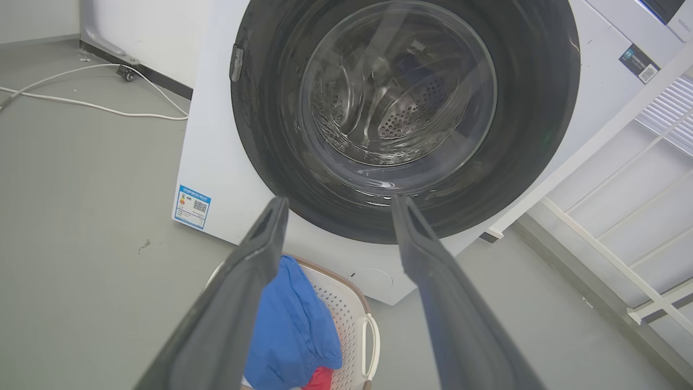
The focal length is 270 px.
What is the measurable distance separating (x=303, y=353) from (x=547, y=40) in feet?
1.98

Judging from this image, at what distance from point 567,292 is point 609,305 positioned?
324 millimetres

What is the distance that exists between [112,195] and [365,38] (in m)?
0.68

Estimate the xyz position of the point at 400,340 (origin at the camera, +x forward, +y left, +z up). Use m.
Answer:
(0.701, -0.149, -0.408)

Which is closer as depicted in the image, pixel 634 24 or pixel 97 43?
pixel 634 24

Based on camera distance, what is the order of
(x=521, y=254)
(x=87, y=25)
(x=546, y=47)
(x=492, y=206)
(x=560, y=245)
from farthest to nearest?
(x=560, y=245), (x=521, y=254), (x=87, y=25), (x=492, y=206), (x=546, y=47)

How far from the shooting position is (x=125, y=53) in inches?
37.95

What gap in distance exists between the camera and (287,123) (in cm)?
44.5

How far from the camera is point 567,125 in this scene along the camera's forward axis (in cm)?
36.8

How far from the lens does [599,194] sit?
4.880 feet

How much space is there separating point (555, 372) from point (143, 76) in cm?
185.3

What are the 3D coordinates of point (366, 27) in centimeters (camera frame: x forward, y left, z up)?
(38.3, -3.2, 23.2)

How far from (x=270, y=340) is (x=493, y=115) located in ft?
1.68

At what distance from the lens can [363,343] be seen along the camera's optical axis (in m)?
0.49

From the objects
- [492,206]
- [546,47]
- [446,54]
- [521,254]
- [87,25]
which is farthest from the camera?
[521,254]

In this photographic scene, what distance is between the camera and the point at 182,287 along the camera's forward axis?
0.55 metres

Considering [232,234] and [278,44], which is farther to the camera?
[232,234]

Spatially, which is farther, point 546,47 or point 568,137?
point 568,137

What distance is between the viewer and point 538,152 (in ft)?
1.30

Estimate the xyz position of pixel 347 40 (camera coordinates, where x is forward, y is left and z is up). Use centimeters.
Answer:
(39.7, -0.4, 22.0)

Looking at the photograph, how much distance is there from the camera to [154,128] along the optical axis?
0.86 metres

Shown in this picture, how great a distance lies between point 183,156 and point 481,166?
0.55 m

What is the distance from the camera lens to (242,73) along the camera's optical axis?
0.38 metres
